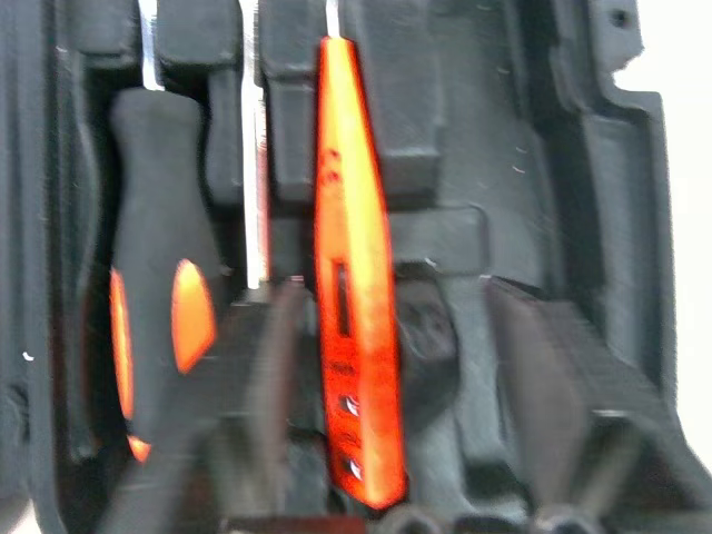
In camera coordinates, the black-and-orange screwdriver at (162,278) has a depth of 9.2 centimeters.
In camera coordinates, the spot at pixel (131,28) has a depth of 9.9 centimeters.
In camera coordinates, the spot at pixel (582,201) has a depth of 11.5 centimeters.
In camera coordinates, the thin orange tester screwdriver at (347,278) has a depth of 9.9 centimeters.
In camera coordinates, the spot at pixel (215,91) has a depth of 10.3 centimeters.
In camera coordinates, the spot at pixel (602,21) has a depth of 10.5 centimeters.
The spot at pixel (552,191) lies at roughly 12.4 centimeters from the camera.
